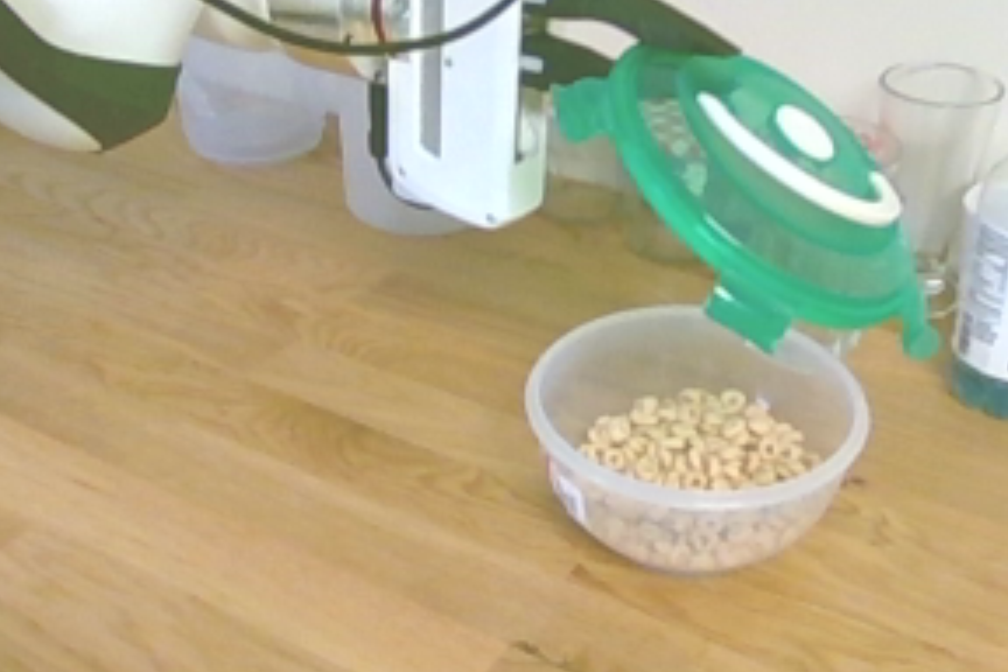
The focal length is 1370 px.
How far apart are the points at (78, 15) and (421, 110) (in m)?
0.164
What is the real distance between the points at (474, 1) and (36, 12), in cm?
18.8
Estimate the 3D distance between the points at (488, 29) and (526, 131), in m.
0.063
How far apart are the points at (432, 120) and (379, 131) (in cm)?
4.5
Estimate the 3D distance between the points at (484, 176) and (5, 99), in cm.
21.5
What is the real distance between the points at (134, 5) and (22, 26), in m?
0.062
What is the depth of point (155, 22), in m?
0.602
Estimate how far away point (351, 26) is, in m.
0.640
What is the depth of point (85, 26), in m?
0.578
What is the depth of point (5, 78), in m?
0.567
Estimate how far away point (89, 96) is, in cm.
58.3
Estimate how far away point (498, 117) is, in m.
0.634
